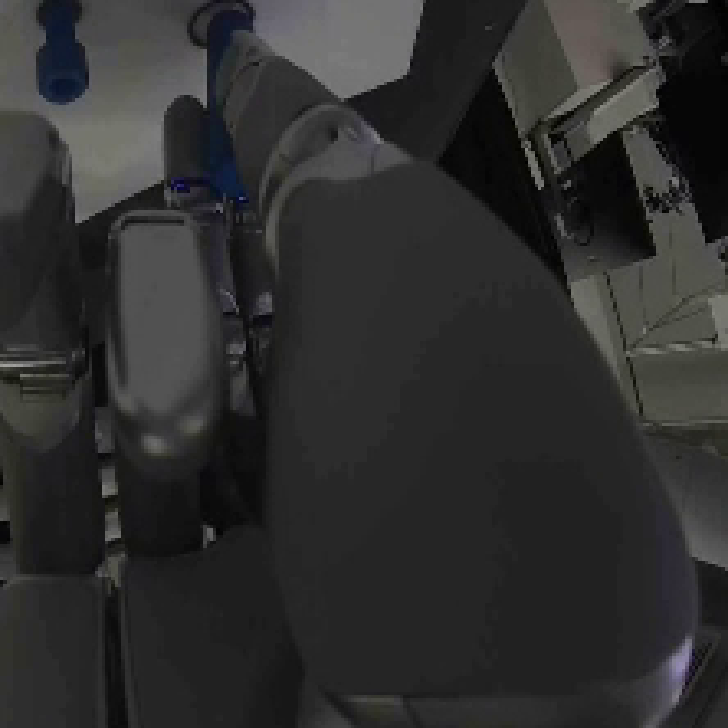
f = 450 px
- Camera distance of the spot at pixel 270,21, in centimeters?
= 13.2
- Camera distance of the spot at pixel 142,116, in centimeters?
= 14.9
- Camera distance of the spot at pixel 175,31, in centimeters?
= 11.3
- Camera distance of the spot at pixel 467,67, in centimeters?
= 25.1
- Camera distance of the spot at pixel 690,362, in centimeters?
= 286.0
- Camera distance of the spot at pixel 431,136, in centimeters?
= 35.3
